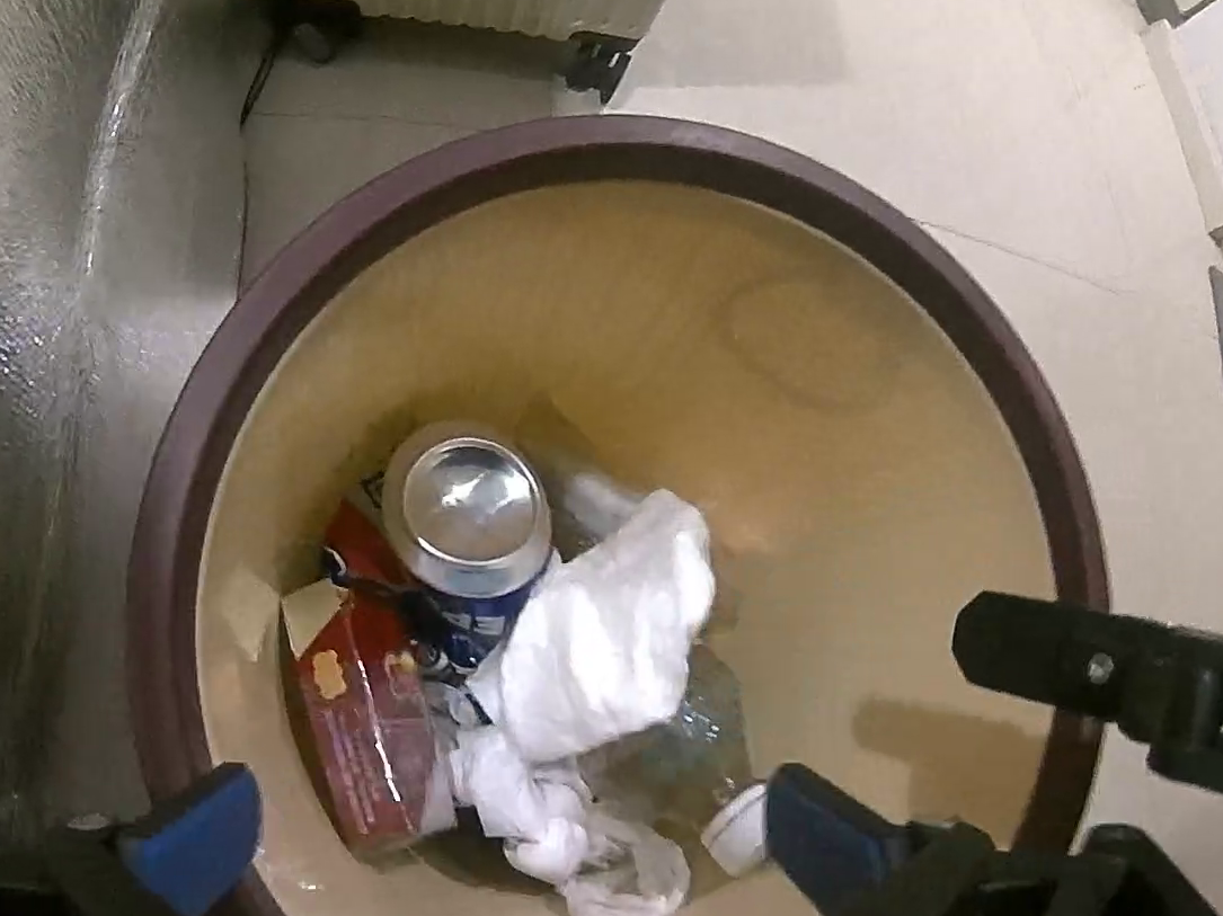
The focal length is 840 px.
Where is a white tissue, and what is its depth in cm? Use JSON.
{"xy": [592, 665], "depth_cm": 26.3}
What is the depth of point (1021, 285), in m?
0.837
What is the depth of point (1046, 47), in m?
0.918
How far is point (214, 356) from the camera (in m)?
0.158
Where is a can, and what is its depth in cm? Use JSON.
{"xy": [467, 517], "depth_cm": 28.6}
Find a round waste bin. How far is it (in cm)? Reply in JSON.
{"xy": [761, 345], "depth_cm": 25.2}
